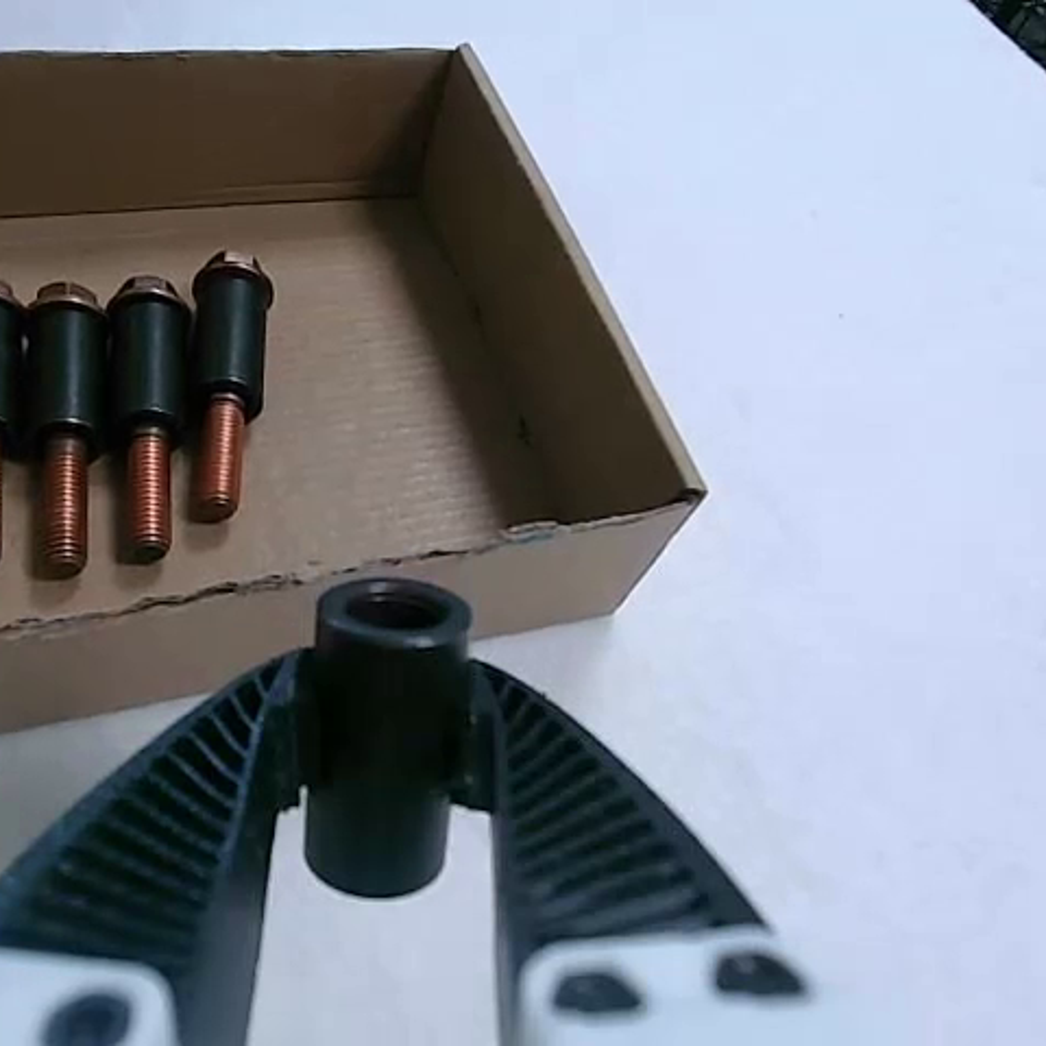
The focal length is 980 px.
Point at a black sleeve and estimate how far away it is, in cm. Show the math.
Location: (386, 731)
Edge pixels: (378, 898), (395, 581)
Apparent size = √((395 - 378)² + (898 - 581)²) = 317 px
Physical size ≈ 4.2 cm
Depth = focal length · physical size / apparent size = 980 · 4.2 / 317 = 13.0 cm
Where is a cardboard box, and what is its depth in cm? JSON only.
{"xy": [567, 417], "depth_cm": 23.6}
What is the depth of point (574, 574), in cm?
20.7
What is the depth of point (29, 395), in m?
0.223
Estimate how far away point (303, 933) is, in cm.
18.3
